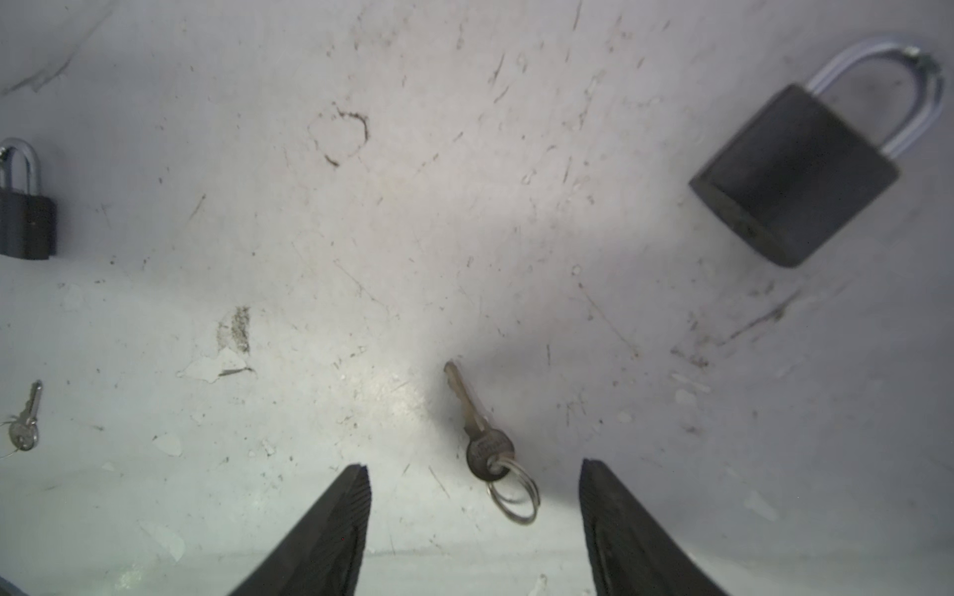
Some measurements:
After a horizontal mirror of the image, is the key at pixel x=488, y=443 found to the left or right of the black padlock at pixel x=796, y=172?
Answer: Right.
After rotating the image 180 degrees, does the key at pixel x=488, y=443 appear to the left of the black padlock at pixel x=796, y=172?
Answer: No.
